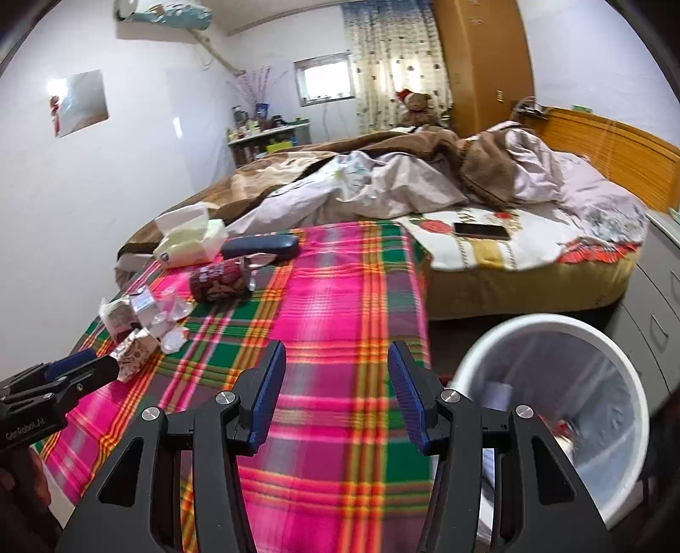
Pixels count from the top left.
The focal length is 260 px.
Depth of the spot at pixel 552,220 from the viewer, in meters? 0.61 meters
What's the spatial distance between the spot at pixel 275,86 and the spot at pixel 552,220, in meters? 2.63 meters
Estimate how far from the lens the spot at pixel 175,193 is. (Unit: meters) 1.57 meters
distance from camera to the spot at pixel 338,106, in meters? 2.15 meters
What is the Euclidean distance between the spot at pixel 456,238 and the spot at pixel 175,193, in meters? 1.82 meters
